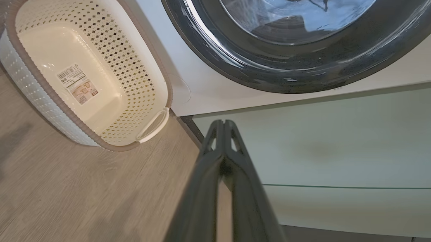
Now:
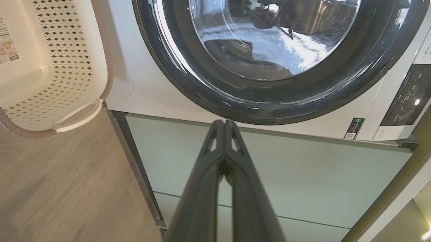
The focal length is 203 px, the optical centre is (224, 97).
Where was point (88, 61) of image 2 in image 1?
[148, 78]
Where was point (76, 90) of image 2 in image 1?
[147, 106]
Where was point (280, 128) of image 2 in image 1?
[354, 87]
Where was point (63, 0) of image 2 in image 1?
[114, 33]
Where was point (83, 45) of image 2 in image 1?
[141, 66]
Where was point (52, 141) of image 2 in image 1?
[141, 153]
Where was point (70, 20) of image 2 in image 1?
[124, 48]
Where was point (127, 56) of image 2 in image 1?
[178, 64]
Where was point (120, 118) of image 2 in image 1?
[188, 122]
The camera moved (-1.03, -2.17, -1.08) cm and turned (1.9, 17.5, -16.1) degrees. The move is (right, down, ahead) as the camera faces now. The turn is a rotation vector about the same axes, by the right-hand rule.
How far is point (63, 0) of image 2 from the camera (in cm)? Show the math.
Match in image 1: (114, 33)
Lens distortion: too large to triangulate
Depth ≈ 37.5 cm
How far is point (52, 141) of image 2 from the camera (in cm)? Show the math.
Match in image 1: (141, 153)
Lens distortion: too large to triangulate
Depth ≈ 45.7 cm
